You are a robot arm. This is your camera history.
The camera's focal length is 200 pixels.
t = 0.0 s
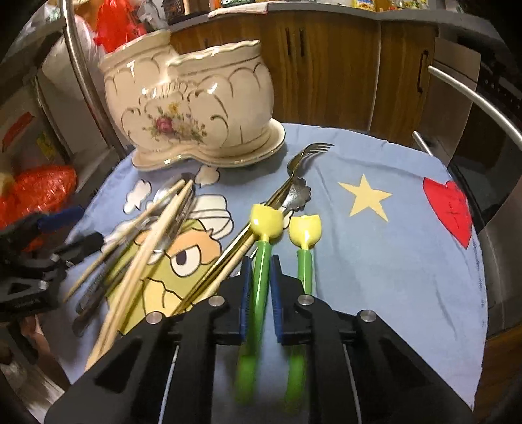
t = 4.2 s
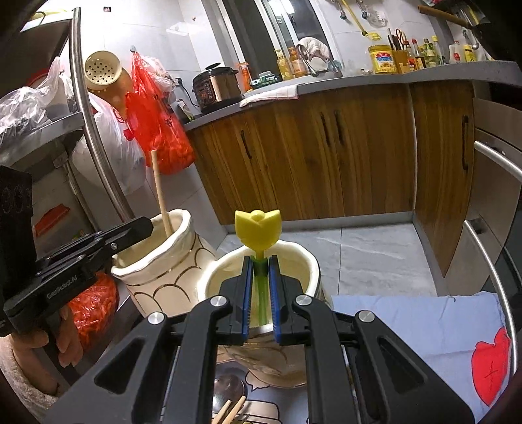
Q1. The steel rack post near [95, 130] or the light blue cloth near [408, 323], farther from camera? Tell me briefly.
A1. That would be the steel rack post.

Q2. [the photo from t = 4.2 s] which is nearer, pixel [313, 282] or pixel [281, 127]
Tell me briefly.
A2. It's pixel [313, 282].

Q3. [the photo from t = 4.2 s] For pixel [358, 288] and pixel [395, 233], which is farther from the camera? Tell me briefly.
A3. Pixel [395, 233], by depth.

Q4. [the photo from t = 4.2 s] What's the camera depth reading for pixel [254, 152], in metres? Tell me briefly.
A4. It's roughly 0.985 m from the lens.

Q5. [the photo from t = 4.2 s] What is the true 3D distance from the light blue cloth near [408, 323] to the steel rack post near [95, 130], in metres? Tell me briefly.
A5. My estimate is 0.628 m.

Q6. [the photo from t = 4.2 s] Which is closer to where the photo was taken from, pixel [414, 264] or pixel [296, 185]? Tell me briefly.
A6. The closer one is pixel [414, 264].

